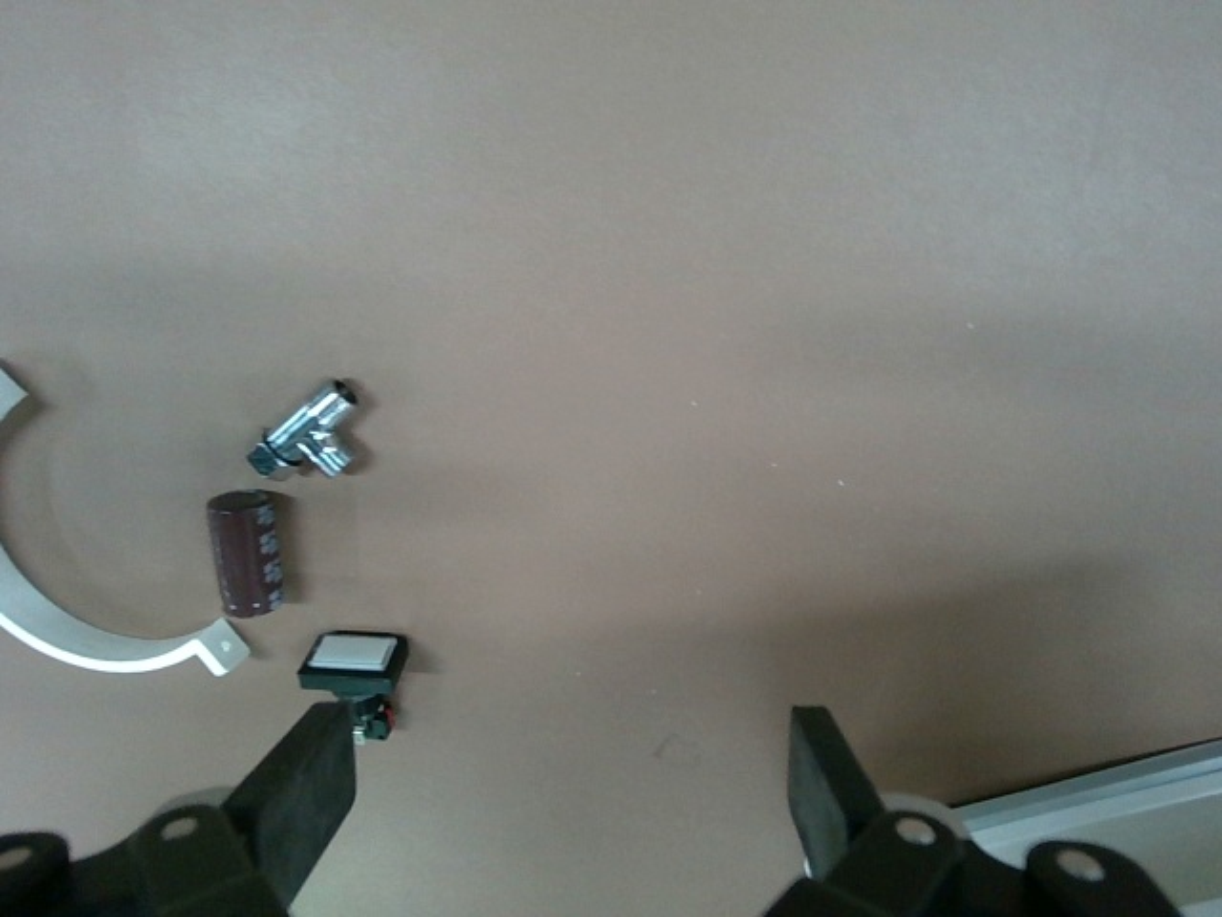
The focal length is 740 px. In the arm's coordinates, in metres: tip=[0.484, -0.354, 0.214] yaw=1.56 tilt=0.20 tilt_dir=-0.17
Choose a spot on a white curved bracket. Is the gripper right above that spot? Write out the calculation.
White curved bracket: at (31, 616)
Going straight down, the gripper lands at: (609, 469)
Error right in the image: about -0.318 m
Error up in the image: about -0.077 m
Image right, in the arm's axes = (cos(yaw), sin(yaw)) = (cos(1.56), sin(1.56)) = (0.011, 1.000)
Image up, in the arm's axes = (-sin(yaw), cos(yaw)) = (-1.000, 0.011)
Move = error right * image right + error up * image up = -0.318 * (0.011, 1.000) + (-0.077) * (-1.000, 0.011) = (0.074, -0.319) m
Goal = tip + move = (0.484, -0.354) + (0.074, -0.319) = (0.558, -0.673) m
Length of the move = sqrt(0.074^2 + (-0.319)^2) = 0.327 m
Lined up (within 0.02 m)? 0.327 >= 0.02, so no
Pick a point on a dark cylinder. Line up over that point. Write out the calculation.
Dark cylinder: at (243, 539)
Going straight down, the gripper lands at: (609, 469)
Error right in the image: about -0.184 m
Error up in the image: about -0.028 m
Image right, in the arm's axes = (cos(yaw), sin(yaw)) = (cos(1.56), sin(1.56)) = (0.011, 1.000)
Image up, in the arm's axes = (-sin(yaw), cos(yaw)) = (-1.000, 0.011)
Move = error right * image right + error up * image up = -0.184 * (0.011, 1.000) + (-0.028) * (-1.000, 0.011) = (0.026, -0.184) m
Goal = tip + move = (0.484, -0.354) + (0.026, -0.184) = (0.510, -0.538) m
Length of the move = sqrt(0.026^2 + (-0.184)^2) = 0.186 m
Already lined up (within 0.02 m)? 0.186 >= 0.02, so no
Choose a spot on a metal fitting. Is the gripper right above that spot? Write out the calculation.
Metal fitting: at (308, 434)
Going straight down, the gripper lands at: (609, 469)
Error right in the image: about -0.144 m
Error up in the image: about 0.024 m
Image right, in the arm's axes = (cos(yaw), sin(yaw)) = (cos(1.56), sin(1.56)) = (0.011, 1.000)
Image up, in the arm's axes = (-sin(yaw), cos(yaw)) = (-1.000, 0.011)
Move = error right * image right + error up * image up = -0.144 * (0.011, 1.000) + 0.024 * (-1.000, 0.011) = (-0.026, -0.144) m
Goal = tip + move = (0.484, -0.354) + (-0.026, -0.144) = (0.458, -0.498) m
Length of the move = sqrt((-0.026)^2 + (-0.144)^2) = 0.146 m
Lined up (within 0.02 m)? 0.146 >= 0.02, so no
